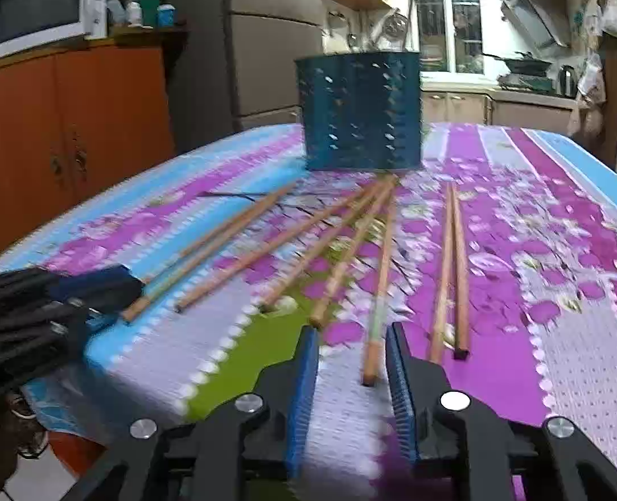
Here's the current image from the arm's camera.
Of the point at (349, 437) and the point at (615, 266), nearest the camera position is the point at (349, 437).
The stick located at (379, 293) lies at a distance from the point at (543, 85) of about 227.7cm.
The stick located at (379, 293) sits 18.0cm from the camera.
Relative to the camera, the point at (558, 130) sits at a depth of 131.0cm.
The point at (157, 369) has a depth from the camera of 14.9cm.
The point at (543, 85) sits 162.8cm from the camera.
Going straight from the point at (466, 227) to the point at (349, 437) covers 18.5cm.
